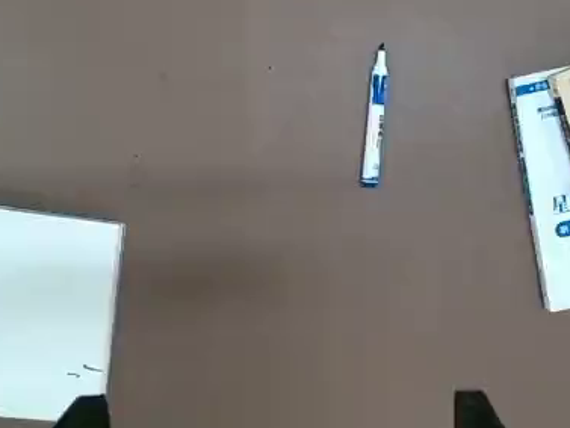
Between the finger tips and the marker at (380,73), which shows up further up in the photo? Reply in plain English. The marker at (380,73) is further up in the photo.
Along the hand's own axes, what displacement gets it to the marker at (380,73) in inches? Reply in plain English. The fingertips need to go 2.6 in to the right, 4.7 in up and 16.5 in forward.
